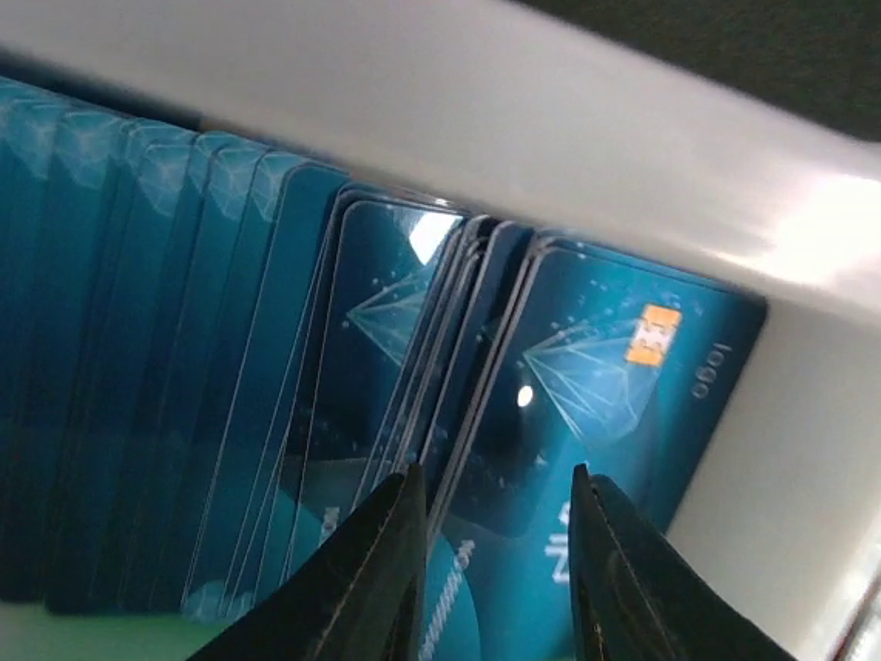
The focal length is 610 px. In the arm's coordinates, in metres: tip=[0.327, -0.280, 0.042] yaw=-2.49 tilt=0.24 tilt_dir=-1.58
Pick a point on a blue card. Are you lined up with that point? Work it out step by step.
Blue card: at (614, 368)
Where the gripper would land: (491, 473)
Offset right in the picture ~ 0.023 m
Offset up in the picture ~ 0.017 m
Picture right, in the arm's axes = (cos(yaw), sin(yaw)) = (cos(-2.49), sin(-2.49)) = (-0.795, -0.606)
Picture up, in the arm's axes = (-sin(yaw), cos(yaw)) = (0.606, -0.795)
Move = offset right * picture right + offset up * picture up = 0.023 * (-0.795, -0.606) + 0.017 * (0.606, -0.795) = (-0.008, -0.027) m
New position = tip + move = (0.327, -0.280) + (-0.008, -0.027) = (0.319, -0.307) m
Distance to move = sqrt((-0.008)**2 + (-0.027)**2) = 0.028 m
Lined up (within 0.02 m)? 0.028 >= 0.02, so no
